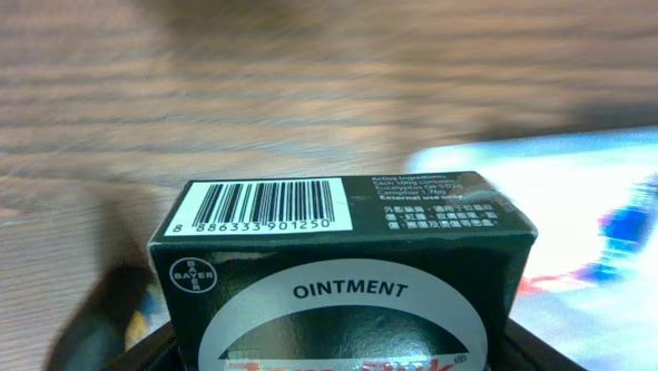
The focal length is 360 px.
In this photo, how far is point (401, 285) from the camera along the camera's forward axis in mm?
60

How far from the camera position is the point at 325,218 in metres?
0.061

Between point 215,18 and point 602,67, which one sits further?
point 602,67

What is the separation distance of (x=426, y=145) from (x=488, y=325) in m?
0.177

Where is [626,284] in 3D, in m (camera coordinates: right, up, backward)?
(0.258, -0.086, -0.308)

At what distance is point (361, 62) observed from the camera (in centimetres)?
21.0

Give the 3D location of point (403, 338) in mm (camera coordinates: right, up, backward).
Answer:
(13, -28, -65)

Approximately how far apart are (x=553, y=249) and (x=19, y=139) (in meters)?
0.355

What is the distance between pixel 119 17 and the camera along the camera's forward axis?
179 millimetres

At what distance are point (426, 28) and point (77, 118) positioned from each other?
19.8 centimetres

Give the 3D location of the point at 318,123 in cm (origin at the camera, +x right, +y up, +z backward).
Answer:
(-0.6, 3.7, -21.4)

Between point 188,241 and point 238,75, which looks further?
point 238,75

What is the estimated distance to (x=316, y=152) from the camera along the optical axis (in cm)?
21.9

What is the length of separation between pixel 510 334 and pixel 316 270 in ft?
0.142

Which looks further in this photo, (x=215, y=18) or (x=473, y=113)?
(x=473, y=113)

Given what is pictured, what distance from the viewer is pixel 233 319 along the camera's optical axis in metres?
0.061

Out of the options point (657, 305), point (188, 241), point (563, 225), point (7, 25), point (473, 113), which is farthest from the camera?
point (657, 305)

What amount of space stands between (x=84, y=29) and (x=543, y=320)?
37.7cm

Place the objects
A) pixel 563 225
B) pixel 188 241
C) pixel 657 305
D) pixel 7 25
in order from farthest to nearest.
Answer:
pixel 657 305
pixel 563 225
pixel 7 25
pixel 188 241

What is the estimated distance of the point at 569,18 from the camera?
0.228 metres

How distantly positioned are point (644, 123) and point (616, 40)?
0.069 metres

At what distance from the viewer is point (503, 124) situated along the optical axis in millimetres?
239

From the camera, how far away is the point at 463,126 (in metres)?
0.234
